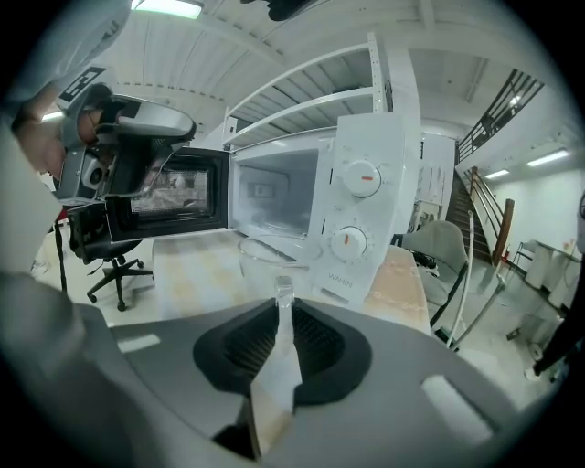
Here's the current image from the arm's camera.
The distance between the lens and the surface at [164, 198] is 11.5 in.
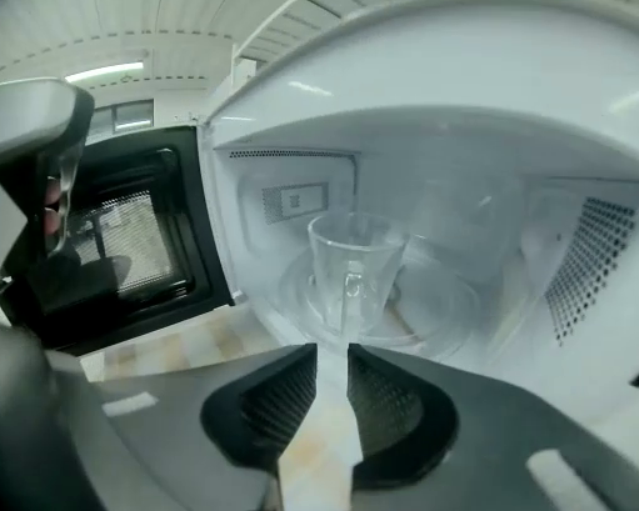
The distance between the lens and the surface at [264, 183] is 9.7 in.
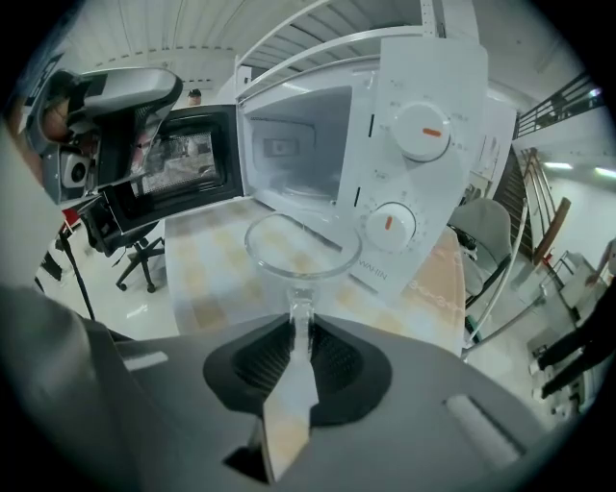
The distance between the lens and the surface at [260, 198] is 13.9 in.
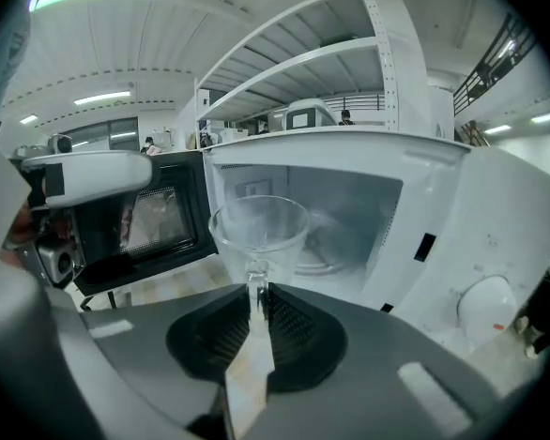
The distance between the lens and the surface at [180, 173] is 8.7 in.
